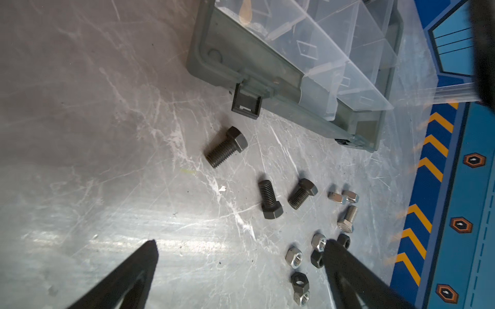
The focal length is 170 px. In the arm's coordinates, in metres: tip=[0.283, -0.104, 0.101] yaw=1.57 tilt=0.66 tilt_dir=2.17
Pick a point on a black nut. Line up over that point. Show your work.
Black nut: pixel (299, 281)
Where the gripper would land: (189, 198)
Error right in the image ≈ 0.168 m
Error up in the image ≈ -0.161 m
Image right, in the arm's axes = (cos(yaw), sin(yaw)) = (cos(1.57), sin(1.57)) = (0.001, 1.000)
Image up, in the arm's axes = (-sin(yaw), cos(yaw)) = (-1.000, 0.001)
Move = error right × image right + error up × image up = 0.168 × (0.001, 1.000) + (-0.161) × (-1.000, 0.001) = (0.161, 0.168) m
New position = tip + move = (0.283, -0.104) + (0.161, 0.168) = (0.444, 0.064) m
Length of the move = √(0.161² + 0.168²) = 0.233 m
Lined up already (within 0.02 m)? 0.233 ≥ 0.02, so no
